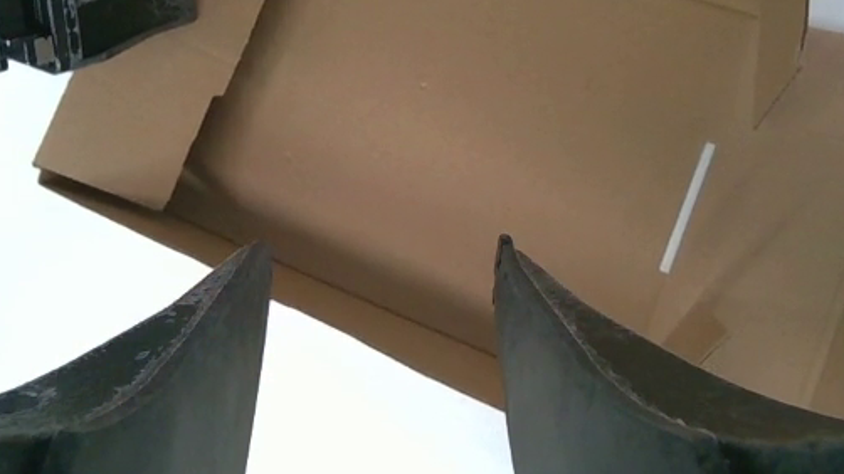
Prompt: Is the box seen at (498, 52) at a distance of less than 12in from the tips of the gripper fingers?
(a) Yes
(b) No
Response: a

